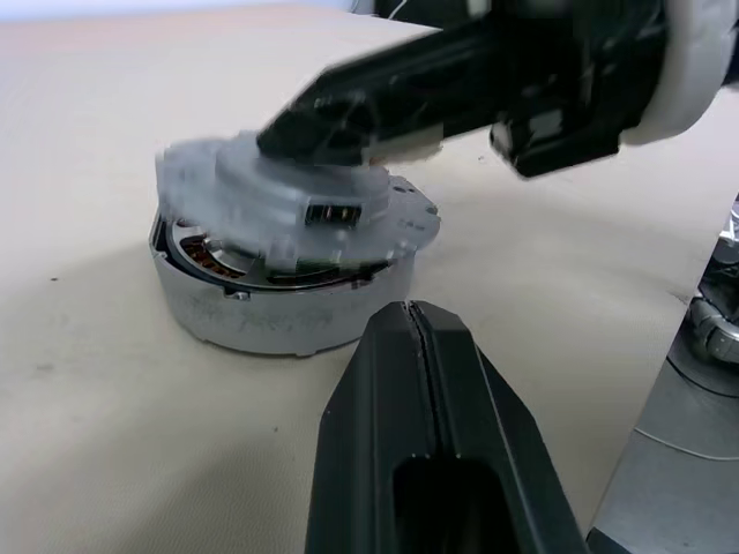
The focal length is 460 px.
<question>Say which is nearer to the lens: the spot at pixel (77, 531) or the motor housing at (277, 312).</question>
<answer>the spot at pixel (77, 531)</answer>
<question>does the spot at pixel (432, 90) exceed 20 cm in distance from the camera</question>
<answer>nope</answer>
<question>what depth is the spot at pixel (36, 290) at
Answer in cm.</question>
<answer>17.1 cm</answer>
<question>Next: the spot at pixel (555, 371) or the spot at pixel (262, 434), which is closer to the camera?</question>
<answer>the spot at pixel (262, 434)</answer>
<question>what is distance of the spot at pixel (268, 343) to the camera
Answer in cm.</question>
<answer>14.0 cm</answer>
